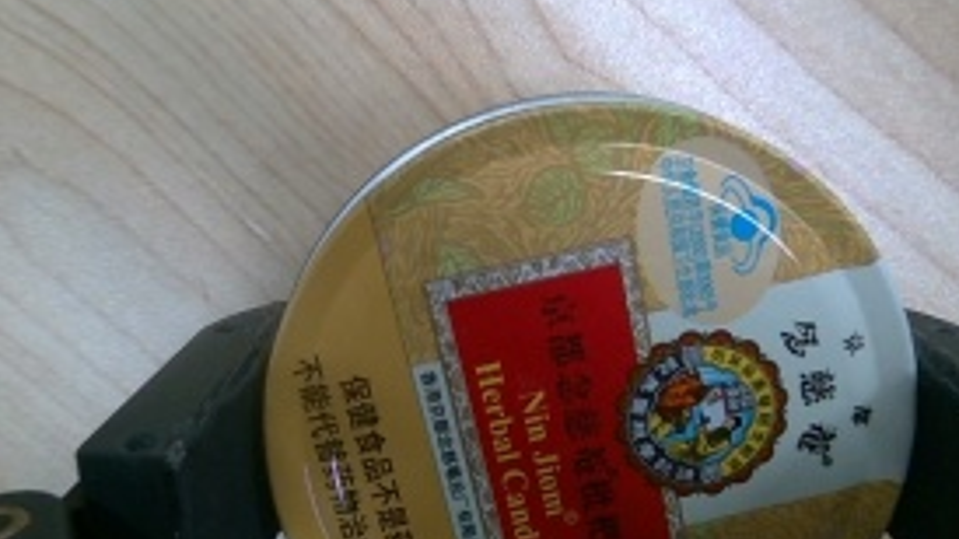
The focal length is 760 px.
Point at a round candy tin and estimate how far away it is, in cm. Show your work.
Pixel: (593, 369)
Edges: (267, 406), (911, 406)
Size in the image = 911 - 267 = 644 px
Physical size ≈ 5.9 cm
Distance = focal length · physical size / size in the image = 760 · 5.9 / 644 = 7.0 cm
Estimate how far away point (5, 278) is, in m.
0.10
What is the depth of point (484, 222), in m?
0.06
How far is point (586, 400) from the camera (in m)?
0.07
